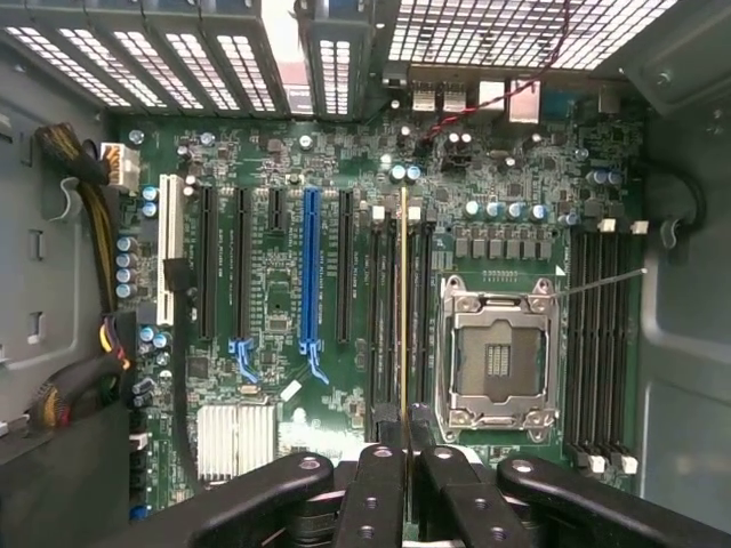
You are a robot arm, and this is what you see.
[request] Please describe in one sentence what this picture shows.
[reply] The picture shows a robotic gripper positioned over the open interior of a desktop computer case, in which a circuit board with expansion slots, memory slots and a processor socket is visible.
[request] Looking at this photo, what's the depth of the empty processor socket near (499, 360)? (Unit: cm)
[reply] Around 27.7 cm.
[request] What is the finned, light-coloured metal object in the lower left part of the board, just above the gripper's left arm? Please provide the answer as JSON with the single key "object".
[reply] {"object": "heat sink"}
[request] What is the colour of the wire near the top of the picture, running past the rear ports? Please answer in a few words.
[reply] Mostly red
